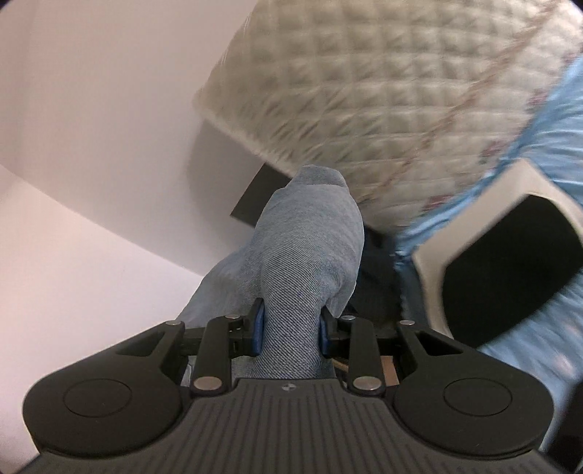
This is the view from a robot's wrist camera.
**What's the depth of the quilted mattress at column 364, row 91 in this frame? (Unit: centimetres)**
32.8 cm

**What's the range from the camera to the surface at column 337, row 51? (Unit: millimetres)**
290 mm

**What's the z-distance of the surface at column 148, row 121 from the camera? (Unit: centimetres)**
47.6 cm

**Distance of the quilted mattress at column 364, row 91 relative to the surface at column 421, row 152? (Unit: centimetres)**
13.8 cm

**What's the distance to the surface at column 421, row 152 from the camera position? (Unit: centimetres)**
38.4 cm

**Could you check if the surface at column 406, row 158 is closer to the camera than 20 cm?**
No

